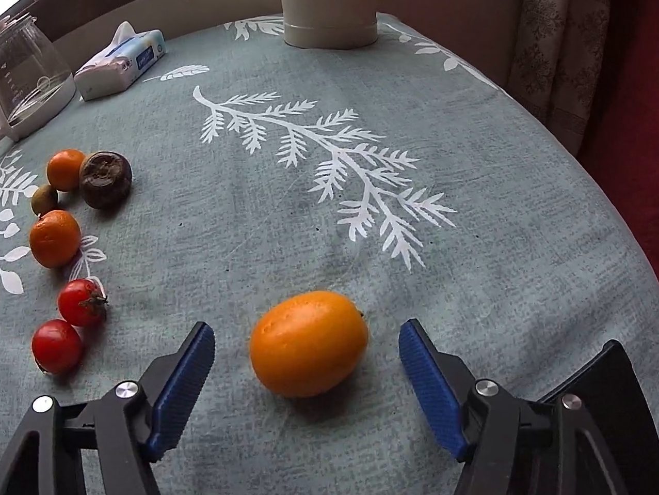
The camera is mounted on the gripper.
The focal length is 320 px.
Would the dark brown fruit at (104,172) be in the half of this photo touching the neighbouring image if the neighbour went on the left?
A. yes
B. no
A
A helper must lay a rope straight from the camera to one object. Which requires the shortest rope, the dark brown fruit at (104,172) or the smooth orange fruit at (308,342)?
A. the smooth orange fruit
B. the dark brown fruit
A
If you scanned the image starting at its right edge, which would you reach last, the smooth orange fruit at (308,342) or the dark brown fruit at (104,172)?
A. the dark brown fruit
B. the smooth orange fruit
A
In a depth image where larger numbers mean farther from the camera, which would have the larger value, the smooth orange fruit at (308,342) or the dark brown fruit at (104,172)?
A. the dark brown fruit
B. the smooth orange fruit
A
